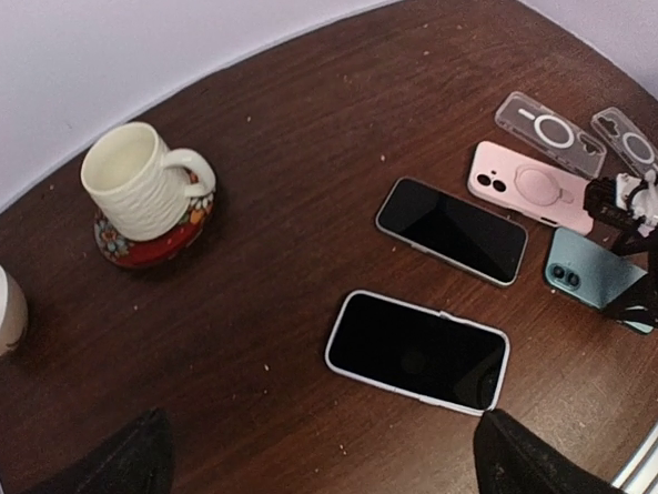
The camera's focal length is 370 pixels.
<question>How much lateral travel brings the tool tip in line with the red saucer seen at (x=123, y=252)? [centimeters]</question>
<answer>Left by 21.8 centimeters.</answer>
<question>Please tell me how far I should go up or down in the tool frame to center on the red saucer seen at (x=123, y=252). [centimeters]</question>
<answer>Down by 7.4 centimeters.</answer>
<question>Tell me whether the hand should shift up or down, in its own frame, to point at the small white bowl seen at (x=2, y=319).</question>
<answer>Down.</answer>
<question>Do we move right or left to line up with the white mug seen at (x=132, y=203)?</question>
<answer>Left.</answer>
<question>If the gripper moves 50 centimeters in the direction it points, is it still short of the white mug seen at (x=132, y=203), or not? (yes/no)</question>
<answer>No.</answer>
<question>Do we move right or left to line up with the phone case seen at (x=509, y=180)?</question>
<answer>Right.</answer>
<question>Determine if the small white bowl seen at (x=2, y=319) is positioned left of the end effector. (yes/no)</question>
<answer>Yes.</answer>
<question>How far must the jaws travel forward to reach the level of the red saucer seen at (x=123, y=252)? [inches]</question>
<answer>About 10.4 inches.</answer>
